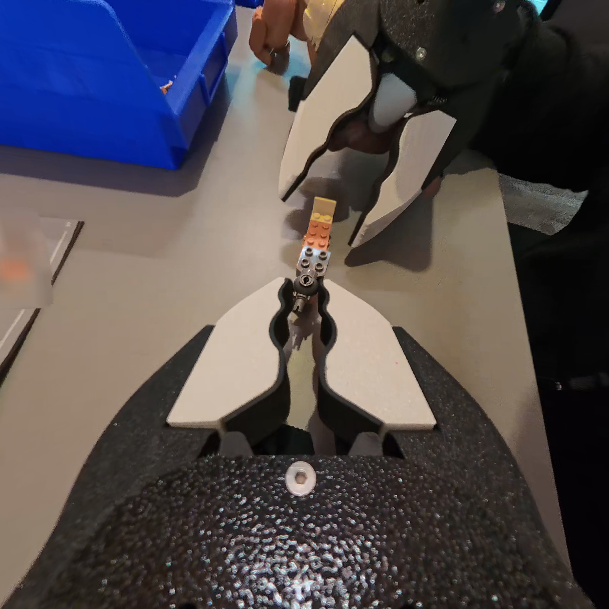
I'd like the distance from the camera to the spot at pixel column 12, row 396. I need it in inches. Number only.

5.4

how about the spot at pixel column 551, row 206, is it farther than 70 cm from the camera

yes

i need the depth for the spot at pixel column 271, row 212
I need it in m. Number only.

0.213

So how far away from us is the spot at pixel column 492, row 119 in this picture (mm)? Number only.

240

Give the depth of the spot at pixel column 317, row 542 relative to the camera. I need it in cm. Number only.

4.1

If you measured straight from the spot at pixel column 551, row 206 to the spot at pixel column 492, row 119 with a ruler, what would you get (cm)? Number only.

181.8

